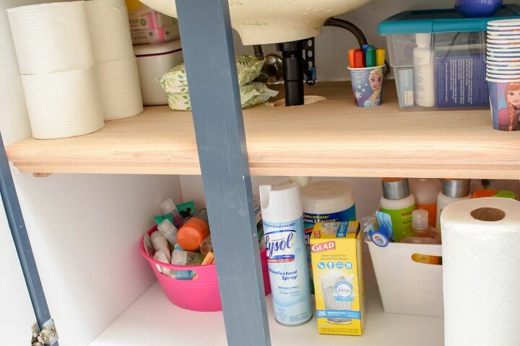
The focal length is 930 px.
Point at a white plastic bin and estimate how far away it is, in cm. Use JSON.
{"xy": [408, 279], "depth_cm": 156.1}
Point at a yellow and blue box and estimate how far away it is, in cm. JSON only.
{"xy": [338, 277], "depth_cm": 153.7}
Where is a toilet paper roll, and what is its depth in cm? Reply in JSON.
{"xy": [63, 104], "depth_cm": 145.5}
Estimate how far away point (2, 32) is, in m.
1.443
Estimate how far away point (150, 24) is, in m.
1.644
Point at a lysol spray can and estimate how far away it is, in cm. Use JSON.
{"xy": [286, 253], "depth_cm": 155.7}
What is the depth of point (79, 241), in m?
1.629
